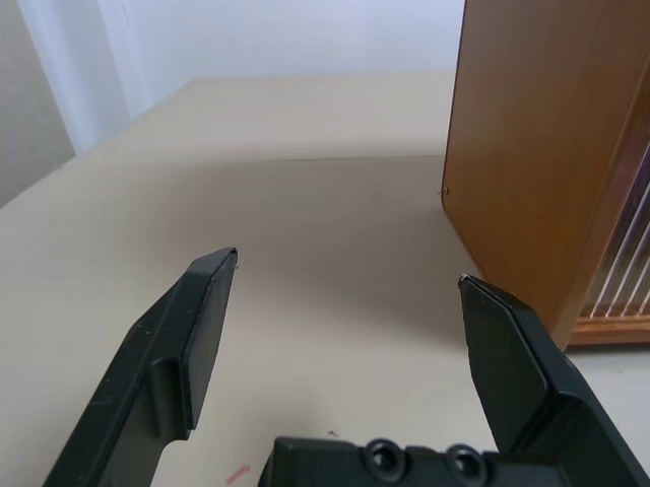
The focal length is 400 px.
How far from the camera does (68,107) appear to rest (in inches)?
28.82

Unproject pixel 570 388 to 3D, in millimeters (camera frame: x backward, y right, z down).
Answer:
(-69, 43, 25)

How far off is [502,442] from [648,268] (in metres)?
0.12

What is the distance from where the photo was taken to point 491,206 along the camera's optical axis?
0.22 m

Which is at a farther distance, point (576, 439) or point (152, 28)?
point (152, 28)

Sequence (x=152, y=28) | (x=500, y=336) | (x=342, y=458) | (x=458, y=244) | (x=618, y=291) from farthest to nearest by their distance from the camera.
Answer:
(x=152, y=28) → (x=458, y=244) → (x=618, y=291) → (x=500, y=336) → (x=342, y=458)

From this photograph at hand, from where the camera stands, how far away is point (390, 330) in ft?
0.64

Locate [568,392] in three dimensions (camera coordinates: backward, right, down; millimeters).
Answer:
(-68, 42, 25)

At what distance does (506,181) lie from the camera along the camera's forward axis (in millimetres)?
196

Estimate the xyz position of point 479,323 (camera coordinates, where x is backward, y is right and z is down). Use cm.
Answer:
(-9.7, 3.7, 1.9)

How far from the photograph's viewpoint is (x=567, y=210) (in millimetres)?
145

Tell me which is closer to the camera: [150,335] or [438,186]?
[150,335]

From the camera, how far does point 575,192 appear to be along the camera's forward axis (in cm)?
14.0

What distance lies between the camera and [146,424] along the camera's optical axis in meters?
0.07

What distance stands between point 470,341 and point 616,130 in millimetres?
80

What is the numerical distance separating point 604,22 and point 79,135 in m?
0.85

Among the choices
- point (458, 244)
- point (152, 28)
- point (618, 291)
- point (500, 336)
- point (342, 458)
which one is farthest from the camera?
point (152, 28)

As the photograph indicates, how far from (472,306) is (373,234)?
166 mm

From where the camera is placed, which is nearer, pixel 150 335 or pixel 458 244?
pixel 150 335

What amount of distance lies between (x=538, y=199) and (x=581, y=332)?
6.2 cm

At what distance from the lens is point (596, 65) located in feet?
0.41

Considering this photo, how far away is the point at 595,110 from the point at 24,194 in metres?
0.42

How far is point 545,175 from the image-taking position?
0.522 ft
